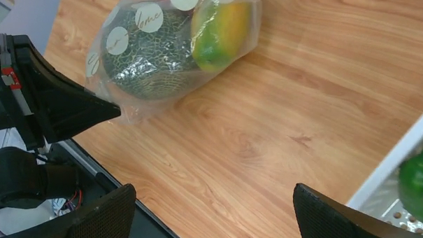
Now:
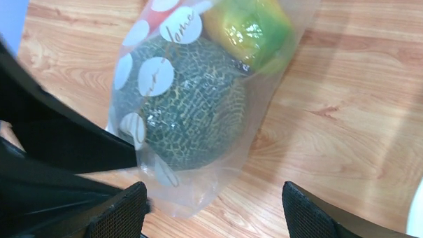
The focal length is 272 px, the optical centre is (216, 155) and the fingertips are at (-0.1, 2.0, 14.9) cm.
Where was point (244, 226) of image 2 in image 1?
[226, 215]
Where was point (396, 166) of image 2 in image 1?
[343, 192]
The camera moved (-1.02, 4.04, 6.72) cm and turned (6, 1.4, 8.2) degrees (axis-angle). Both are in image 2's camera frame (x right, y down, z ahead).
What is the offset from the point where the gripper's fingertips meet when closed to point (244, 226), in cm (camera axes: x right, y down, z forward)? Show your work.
In image 1: (226, 215)
Lens distortion: small
With the camera's turn undone = (226, 215) rotated by (-6, -1.4, -8.2) degrees = (230, 244)
Disparity in y = 244 - 226 = 18 px
Pixels from centre = 244 - 155 = 89 px
Depth = (focal length * move down - pixels from centre * move ahead) / disparity = (272 * 4.04 - 89 * 6.72) / 18 = (1098.88 - 598.08) / 18 = 500.8 / 18 = 27.8 cm
Right of the camera = (x - centre x) * depth / focal length = (244 - 216) * 27.8 / 272 = 2.9 cm
Down from the camera = (y - centre y) * depth / focal length = (226 - 155) * 27.8 / 272 = 7.3 cm
Offset = (right, down, depth) - fingertips = (2.9, 7.3, 27.8) - (-0.1, 2.0, 14.9) = (3.0, 5.3, 12.9) cm
Would closing now pinch that exact spot? no
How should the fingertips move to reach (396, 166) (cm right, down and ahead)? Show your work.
In image 1: (343, 192)
Lens distortion: small
With the camera's turn undone = (343, 192) rotated by (-6, -1.4, -8.2) degrees = (343, 203)
Disparity in x = 343 - 396 = -53 px
Pixels from centre = 343 - 216 = 127 px
Depth = (focal length * move right - pixels from centre * move ahead) / disparity = (272 * (-1.02) - 127 * 6.72) / (-53) = (-277.44 - 853.44) / (-53) = -1130.88 / (-53) = 21.3 cm
Right of the camera: about 14.3 cm
Down from the camera: about 0.9 cm
Offset = (right, down, depth) - fingertips = (14.3, 0.9, 21.3) - (-0.1, 2.0, 14.9) = (14.4, -1.1, 6.4) cm
Would closing now pinch that exact spot? no
